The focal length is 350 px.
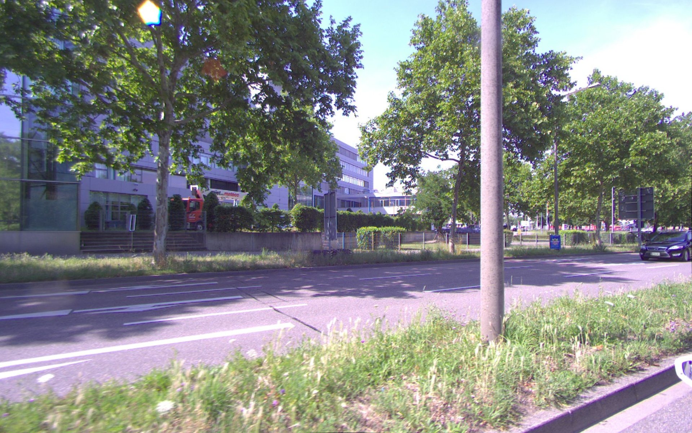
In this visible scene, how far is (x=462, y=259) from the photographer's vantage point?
17716 millimetres

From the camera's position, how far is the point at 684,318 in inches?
190

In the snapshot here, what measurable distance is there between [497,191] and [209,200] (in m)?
22.2

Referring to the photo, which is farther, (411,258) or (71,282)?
(411,258)

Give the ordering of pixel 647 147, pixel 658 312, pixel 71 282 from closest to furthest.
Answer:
pixel 658 312 → pixel 71 282 → pixel 647 147

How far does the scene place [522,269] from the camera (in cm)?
1301

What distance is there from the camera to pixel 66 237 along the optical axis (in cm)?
1847

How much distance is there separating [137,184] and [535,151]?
40.5m

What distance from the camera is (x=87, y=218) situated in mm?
27909

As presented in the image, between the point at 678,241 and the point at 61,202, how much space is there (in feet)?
104

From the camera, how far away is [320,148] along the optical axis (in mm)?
15214

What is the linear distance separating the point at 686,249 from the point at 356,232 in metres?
19.7

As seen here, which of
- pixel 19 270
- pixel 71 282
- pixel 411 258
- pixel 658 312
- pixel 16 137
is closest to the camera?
pixel 658 312

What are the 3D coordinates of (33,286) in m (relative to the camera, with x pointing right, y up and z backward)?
(-8.34, -1.71, -9.39)

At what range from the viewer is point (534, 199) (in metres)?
32.6

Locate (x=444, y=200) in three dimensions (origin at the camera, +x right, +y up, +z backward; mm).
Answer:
(10437, 1982, -38453)

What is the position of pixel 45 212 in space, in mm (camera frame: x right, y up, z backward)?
(-15435, 325, -18069)

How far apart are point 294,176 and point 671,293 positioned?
3578 cm

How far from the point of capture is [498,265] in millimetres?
3617

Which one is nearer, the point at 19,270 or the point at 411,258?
the point at 19,270

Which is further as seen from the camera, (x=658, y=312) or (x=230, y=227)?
(x=230, y=227)

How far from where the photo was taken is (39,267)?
10913 mm

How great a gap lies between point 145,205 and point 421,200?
2635 cm
